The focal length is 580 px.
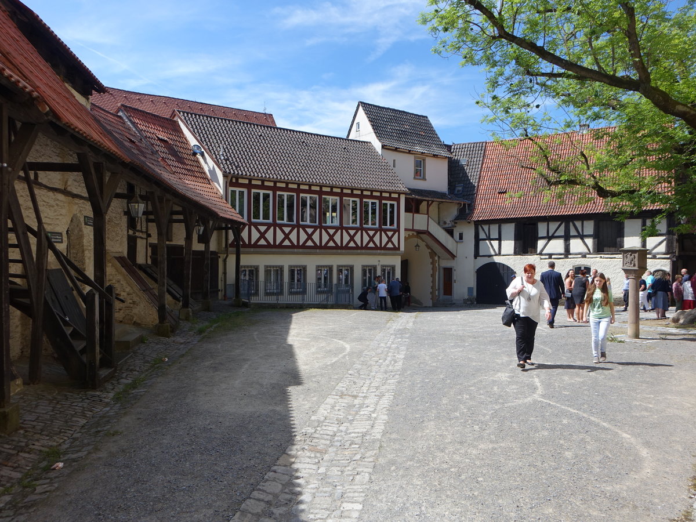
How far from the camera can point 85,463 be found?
5188 millimetres

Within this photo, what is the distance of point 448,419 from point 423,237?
82.2 ft

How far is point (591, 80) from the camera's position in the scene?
11.6 m

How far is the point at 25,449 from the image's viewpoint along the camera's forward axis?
5332 millimetres

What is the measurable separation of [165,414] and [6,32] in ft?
20.0

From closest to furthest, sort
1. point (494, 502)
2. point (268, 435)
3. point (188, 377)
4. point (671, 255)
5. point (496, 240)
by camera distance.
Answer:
1. point (494, 502)
2. point (268, 435)
3. point (188, 377)
4. point (671, 255)
5. point (496, 240)

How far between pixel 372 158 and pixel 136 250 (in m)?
16.0

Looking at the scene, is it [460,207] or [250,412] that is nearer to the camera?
[250,412]

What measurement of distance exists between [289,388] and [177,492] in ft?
11.6

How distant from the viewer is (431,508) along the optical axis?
4238mm

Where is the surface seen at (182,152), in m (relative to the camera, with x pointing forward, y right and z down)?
(22.56, -6.48, -4.23)

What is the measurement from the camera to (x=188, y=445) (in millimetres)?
5605

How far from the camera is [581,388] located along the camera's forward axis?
7863 mm

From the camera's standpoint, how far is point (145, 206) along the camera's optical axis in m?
16.3

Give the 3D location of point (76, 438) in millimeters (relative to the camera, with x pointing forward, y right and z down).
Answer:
(5879, -2764, 1806)

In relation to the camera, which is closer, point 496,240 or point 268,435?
point 268,435

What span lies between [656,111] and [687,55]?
4.19 feet

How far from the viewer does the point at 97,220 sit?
8.79 meters

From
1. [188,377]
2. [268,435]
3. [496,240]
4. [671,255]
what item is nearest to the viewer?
[268,435]

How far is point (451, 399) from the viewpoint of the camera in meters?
7.34

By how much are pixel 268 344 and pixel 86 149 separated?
17.9 ft

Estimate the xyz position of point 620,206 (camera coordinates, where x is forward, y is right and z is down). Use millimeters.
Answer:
(16125, 7612, -1532)
